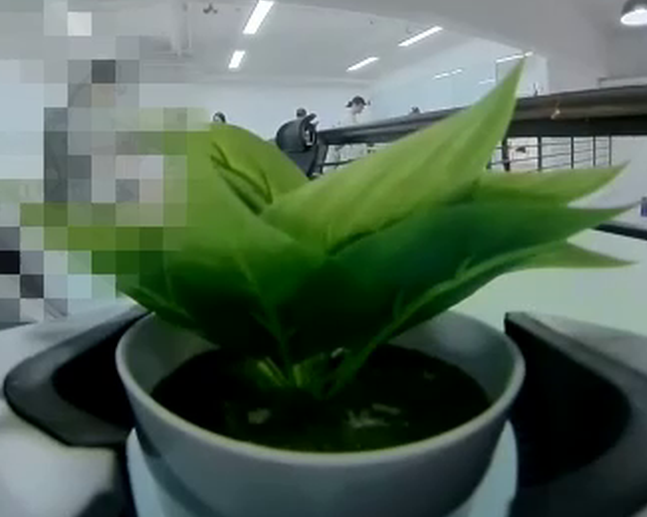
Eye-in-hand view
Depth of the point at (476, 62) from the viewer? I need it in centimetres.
The point at (476, 62) sits about 448.0 centimetres away.

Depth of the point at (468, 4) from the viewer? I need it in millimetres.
Approximately 2232 millimetres.

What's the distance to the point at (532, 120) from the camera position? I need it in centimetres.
About 44.4 centimetres from the camera.

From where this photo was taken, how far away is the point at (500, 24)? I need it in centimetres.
Close to 250.0 centimetres.

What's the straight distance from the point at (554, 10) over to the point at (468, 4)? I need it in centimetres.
My estimate is 221.9 centimetres.

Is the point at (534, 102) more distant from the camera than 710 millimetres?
No

